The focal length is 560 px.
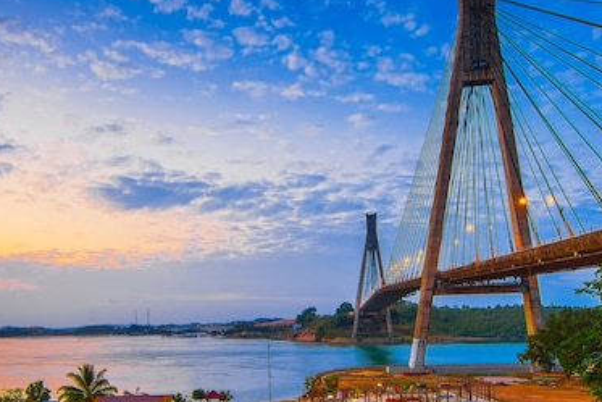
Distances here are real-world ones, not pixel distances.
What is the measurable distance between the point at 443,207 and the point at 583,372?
3024 cm

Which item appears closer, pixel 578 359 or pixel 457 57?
pixel 578 359

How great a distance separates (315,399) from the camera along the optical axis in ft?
128

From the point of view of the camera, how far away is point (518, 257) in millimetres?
37081

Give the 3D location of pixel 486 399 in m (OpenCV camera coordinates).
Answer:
(11.57, 12.56, 35.80)

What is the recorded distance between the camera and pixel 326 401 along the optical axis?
35185mm

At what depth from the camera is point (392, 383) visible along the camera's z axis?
4550cm

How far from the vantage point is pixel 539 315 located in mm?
47858

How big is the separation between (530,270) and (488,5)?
19304 mm

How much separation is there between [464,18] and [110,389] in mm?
39510

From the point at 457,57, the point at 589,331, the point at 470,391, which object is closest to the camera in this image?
the point at 589,331

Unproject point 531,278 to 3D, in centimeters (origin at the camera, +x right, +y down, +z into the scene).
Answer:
(1837, 638, 4701)

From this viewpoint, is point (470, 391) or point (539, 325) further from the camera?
point (539, 325)

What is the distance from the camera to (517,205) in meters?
42.0

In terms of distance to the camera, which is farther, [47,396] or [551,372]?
[551,372]

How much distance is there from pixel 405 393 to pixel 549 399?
8.82 m

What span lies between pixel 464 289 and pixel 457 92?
15.4 m

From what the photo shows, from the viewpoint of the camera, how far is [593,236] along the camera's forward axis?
29721 millimetres

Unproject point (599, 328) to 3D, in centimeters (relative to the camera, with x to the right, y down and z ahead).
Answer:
(664, 290, 1318)

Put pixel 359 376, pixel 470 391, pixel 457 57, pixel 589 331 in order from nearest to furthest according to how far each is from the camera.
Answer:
pixel 589 331
pixel 470 391
pixel 457 57
pixel 359 376

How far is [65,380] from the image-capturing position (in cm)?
7343

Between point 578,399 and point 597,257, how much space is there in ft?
30.4
